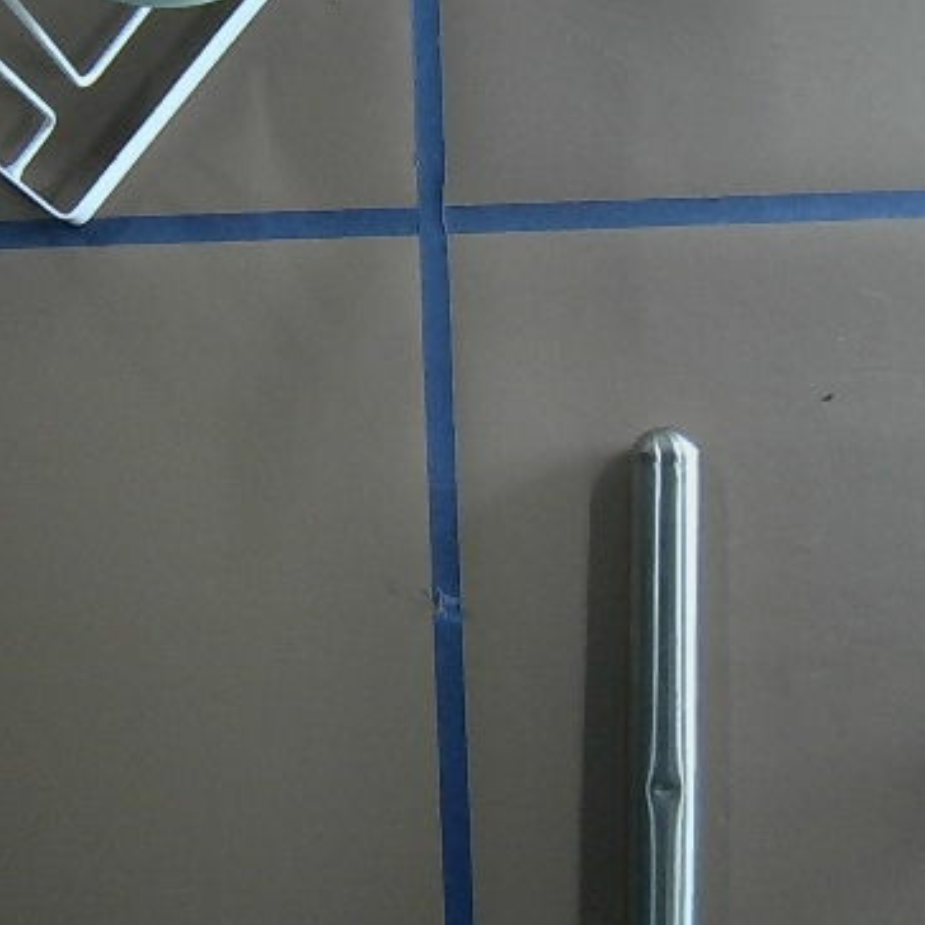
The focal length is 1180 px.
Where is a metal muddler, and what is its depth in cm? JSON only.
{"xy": [661, 799], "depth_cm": 38.7}
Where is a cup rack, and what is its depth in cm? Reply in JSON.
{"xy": [57, 82], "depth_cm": 40.7}
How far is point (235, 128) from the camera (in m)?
0.410
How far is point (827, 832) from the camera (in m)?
0.408
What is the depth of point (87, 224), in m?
0.408
